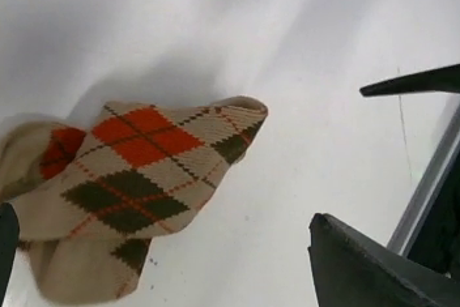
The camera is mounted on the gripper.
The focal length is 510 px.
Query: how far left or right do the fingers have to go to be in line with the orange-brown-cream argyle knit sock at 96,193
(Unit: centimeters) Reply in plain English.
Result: The TCP must translate sideways to align with the orange-brown-cream argyle knit sock at 96,193, by 3.7 centimeters left.
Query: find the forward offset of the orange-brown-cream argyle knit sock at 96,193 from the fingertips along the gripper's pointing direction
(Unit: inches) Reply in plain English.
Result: In the gripper's forward direction, the gap from the tips to the orange-brown-cream argyle knit sock at 96,193 measures 2.5 inches.
